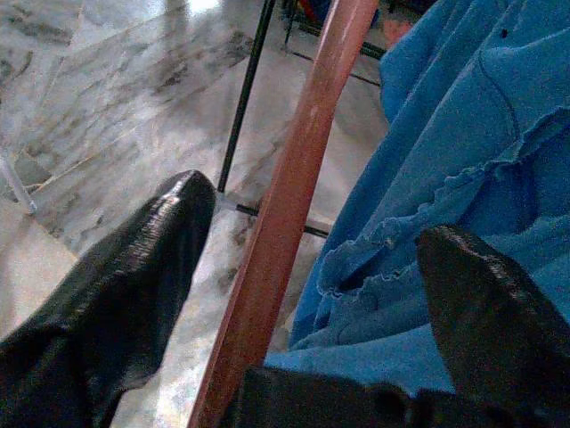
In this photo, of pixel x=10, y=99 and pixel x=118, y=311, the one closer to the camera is pixel x=118, y=311.
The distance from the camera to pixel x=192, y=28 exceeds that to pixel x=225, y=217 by 24 centimeters.
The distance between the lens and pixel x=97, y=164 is 85 centimeters.
